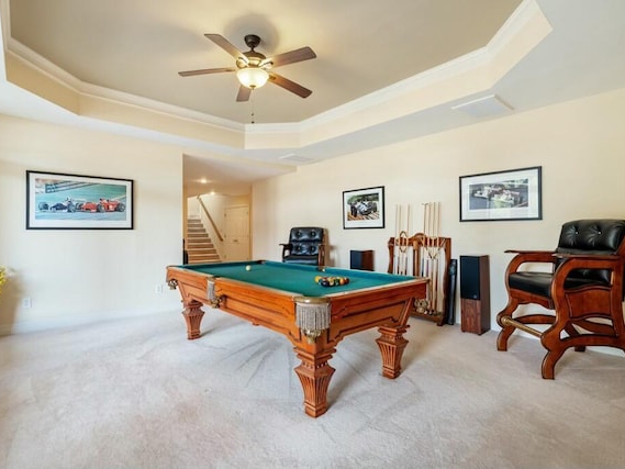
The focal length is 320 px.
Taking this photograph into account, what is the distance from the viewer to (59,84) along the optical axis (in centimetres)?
300

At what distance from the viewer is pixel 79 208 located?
3.64 m

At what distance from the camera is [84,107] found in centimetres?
327

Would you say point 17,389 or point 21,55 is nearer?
point 17,389

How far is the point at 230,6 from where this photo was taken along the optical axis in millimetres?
2159

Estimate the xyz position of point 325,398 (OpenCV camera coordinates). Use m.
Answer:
(0.07, 0.97, 1.86)

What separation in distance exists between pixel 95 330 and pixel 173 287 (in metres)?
1.11

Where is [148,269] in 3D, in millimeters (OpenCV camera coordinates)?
(-2216, 474, 4172)

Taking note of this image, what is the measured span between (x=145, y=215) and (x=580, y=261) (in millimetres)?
4558

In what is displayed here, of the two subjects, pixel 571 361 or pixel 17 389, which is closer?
pixel 17 389

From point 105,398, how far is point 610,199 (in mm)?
4316

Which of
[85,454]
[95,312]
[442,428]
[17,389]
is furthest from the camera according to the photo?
[95,312]

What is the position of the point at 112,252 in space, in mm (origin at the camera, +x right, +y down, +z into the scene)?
(-2532, 222, 3888)

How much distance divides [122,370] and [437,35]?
11.8ft

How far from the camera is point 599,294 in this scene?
7.92 ft

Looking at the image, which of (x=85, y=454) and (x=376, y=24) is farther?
(x=376, y=24)

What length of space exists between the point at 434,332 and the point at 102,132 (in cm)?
455

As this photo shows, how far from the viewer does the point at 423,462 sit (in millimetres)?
1488

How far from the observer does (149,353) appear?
274 centimetres

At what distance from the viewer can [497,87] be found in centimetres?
281

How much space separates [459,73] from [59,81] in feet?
12.6

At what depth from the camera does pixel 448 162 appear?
3.98 m

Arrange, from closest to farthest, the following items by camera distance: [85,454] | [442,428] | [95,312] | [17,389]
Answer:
[85,454], [442,428], [17,389], [95,312]
